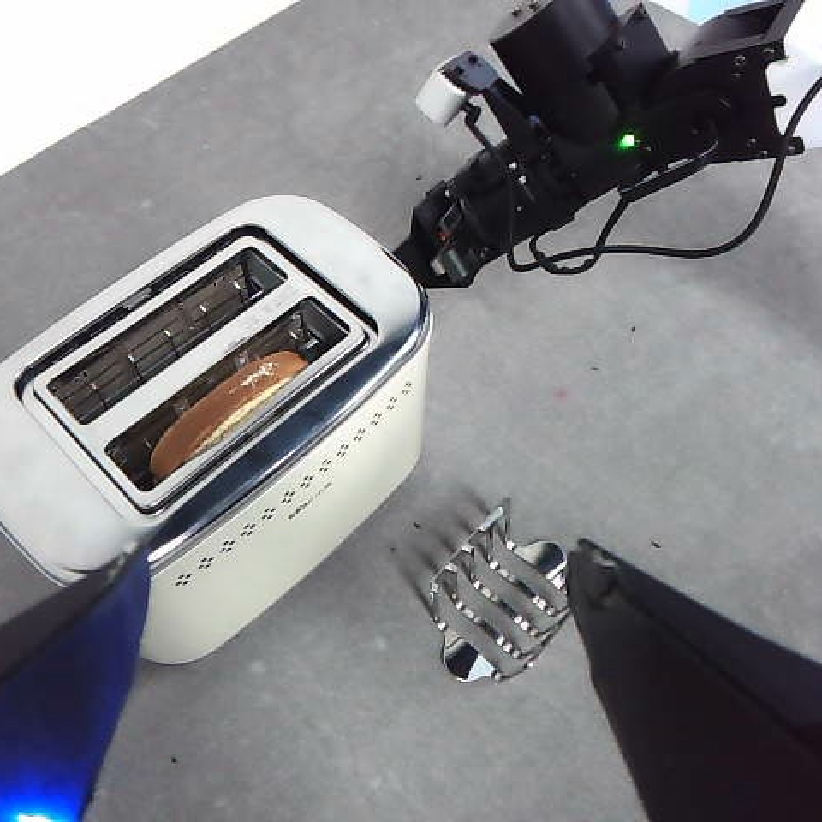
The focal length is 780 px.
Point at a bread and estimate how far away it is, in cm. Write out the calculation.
Position in the image: (238, 394)
Edge pixels: (151, 469), (292, 351)
Size in the image = √((292 − 151)² + (469 − 351)²) = 184 px
Actual size ≈ 10.2 cm
Distance from the camera = focal length × actual size / size in the image = 780 × 10.2 / 184 = 43.2 cm
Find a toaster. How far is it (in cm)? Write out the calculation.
Position in the image: (64, 428)
Edge pixels: (35, 566), (400, 265)
Size in the image = √((400 − 35)² + (566 − 265)²) = 473 px
Actual size ≈ 24.6 cm
Distance from the camera = focal length × actual size / size in the image = 780 × 24.6 / 473 = 40.6 cm
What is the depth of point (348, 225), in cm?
46.3
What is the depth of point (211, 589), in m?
0.423
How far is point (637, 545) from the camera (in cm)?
54.2
